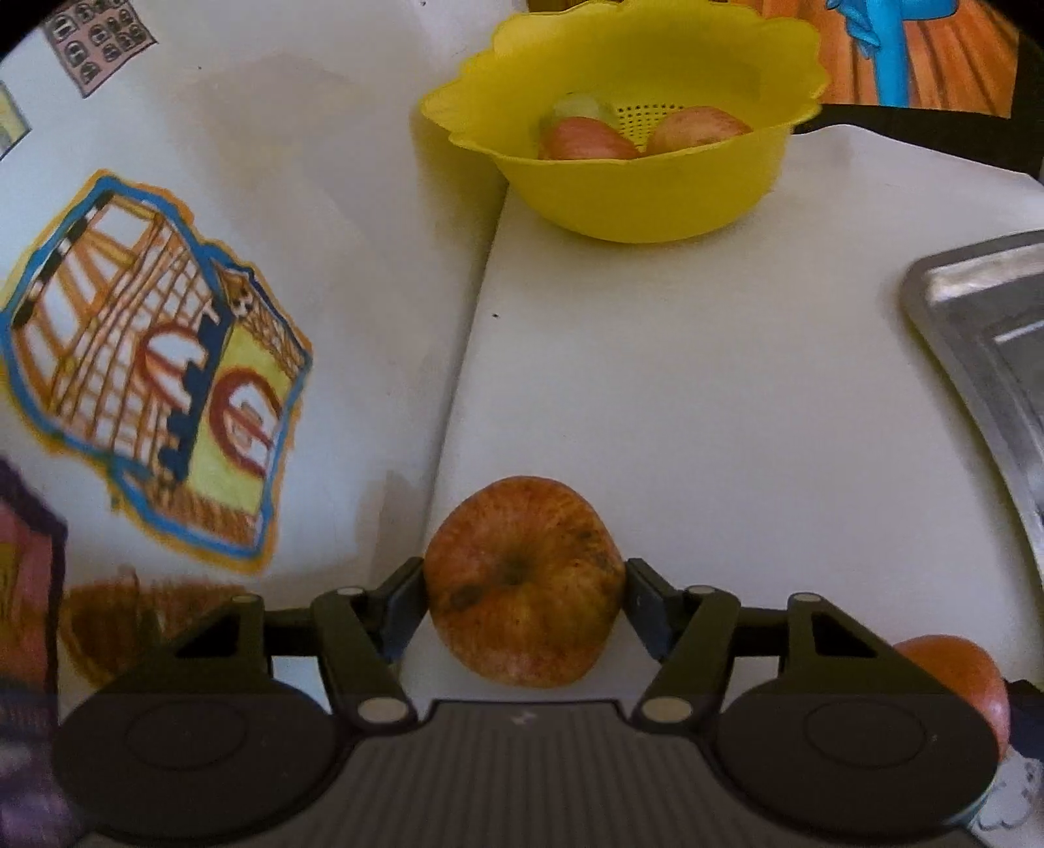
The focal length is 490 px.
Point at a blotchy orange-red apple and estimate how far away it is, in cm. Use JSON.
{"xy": [522, 580], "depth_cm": 12.5}
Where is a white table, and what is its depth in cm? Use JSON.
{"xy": [718, 391], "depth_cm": 20.0}
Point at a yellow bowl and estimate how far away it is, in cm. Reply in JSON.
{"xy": [626, 190], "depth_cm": 20.2}
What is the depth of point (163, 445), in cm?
9.6
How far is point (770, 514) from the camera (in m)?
0.168
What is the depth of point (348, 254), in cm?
16.9
